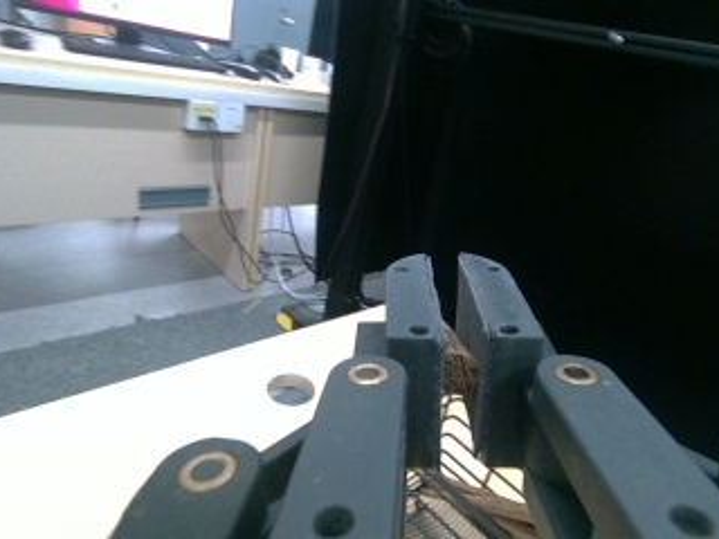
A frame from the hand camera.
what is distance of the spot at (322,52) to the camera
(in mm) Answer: Approximately 2156 mm
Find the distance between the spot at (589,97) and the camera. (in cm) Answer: Approximately 114.5 cm
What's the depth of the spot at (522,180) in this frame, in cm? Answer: Approximately 134.1 cm
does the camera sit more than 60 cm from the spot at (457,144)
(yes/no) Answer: Yes
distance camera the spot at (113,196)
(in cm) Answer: Approximately 142.7 cm
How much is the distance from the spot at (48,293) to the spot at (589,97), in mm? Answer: Approximately 1729 mm
